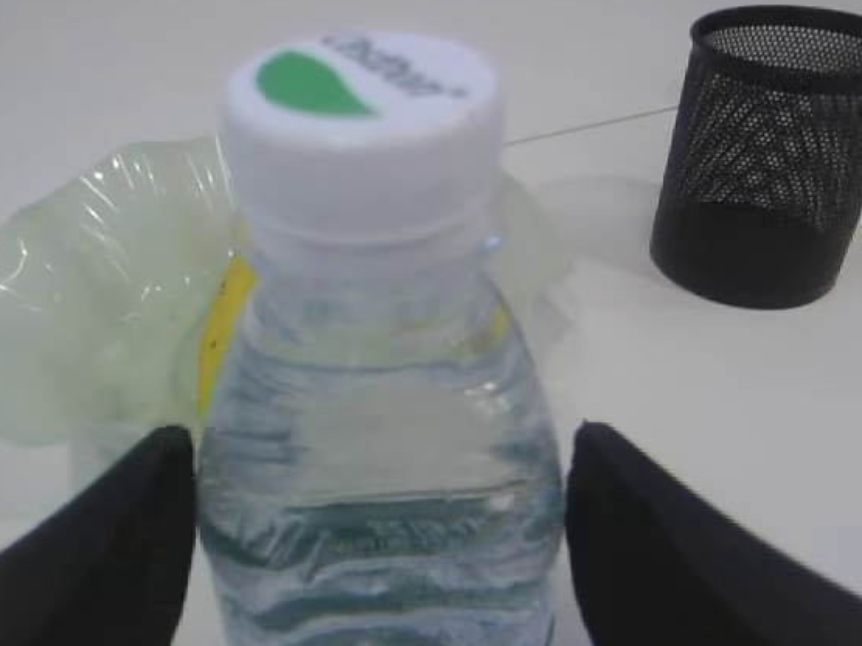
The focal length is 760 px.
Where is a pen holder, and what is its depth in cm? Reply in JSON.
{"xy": [777, 162], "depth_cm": 29.4}
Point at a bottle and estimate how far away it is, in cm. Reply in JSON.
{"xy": [367, 162], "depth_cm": 7.5}
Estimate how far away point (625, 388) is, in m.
0.29
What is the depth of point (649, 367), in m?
0.30
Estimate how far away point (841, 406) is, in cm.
28.3
